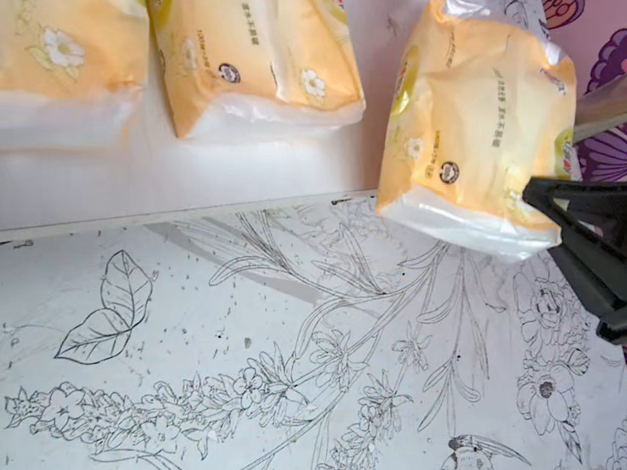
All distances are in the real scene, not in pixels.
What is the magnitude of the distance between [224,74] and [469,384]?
31.8 centimetres

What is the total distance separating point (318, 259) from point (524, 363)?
244 millimetres

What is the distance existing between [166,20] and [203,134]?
48 millimetres

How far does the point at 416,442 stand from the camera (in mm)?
365

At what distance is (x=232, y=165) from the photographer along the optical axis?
259mm

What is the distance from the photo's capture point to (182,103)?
0.228 metres

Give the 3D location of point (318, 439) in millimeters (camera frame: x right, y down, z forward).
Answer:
(2, 130, 319)

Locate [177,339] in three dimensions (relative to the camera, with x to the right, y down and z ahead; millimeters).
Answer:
(-82, 59, 284)

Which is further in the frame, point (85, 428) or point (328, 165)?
point (328, 165)

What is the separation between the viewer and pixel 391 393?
0.364 meters

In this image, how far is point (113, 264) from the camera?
27.5 cm

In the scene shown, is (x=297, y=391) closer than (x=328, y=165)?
No

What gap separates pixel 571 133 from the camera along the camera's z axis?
31.0 centimetres

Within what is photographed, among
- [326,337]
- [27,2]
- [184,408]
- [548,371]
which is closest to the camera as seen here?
[27,2]

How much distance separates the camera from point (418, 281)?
411 mm

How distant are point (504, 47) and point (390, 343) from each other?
202 mm

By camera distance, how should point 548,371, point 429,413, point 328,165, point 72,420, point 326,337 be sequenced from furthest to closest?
point 548,371 → point 429,413 → point 326,337 → point 328,165 → point 72,420

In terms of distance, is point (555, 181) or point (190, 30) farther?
point (555, 181)

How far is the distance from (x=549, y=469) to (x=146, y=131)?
1.455ft

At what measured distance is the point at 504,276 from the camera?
0.479 m

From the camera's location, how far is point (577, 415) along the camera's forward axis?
0.492 meters

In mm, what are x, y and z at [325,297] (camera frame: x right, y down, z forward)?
(7, 44, 353)

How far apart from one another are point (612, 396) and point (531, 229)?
14.66 inches
